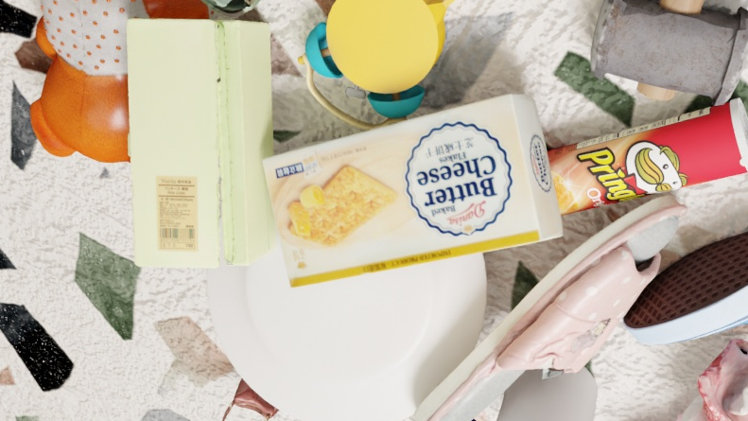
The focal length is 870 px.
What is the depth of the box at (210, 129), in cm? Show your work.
Edges: (199, 20), (202, 268)
Physical span ≈ 18.8 cm
Span in pixels = √((202 − 199)² + (268 − 20)²) = 248 px
Distance from the camera = focal length × physical span ÷ span in pixels = 870 × 18.8 ÷ 248 = 66.0 cm
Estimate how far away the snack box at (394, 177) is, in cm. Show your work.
Edges: (274, 221), (549, 162)
Physical span ≈ 20.7 cm
Span in pixels = √((549 − 274)² + (221 − 162)²) = 281 px
Distance from the camera = focal length × physical span ÷ span in pixels = 870 × 20.7 ÷ 281 = 64.1 cm
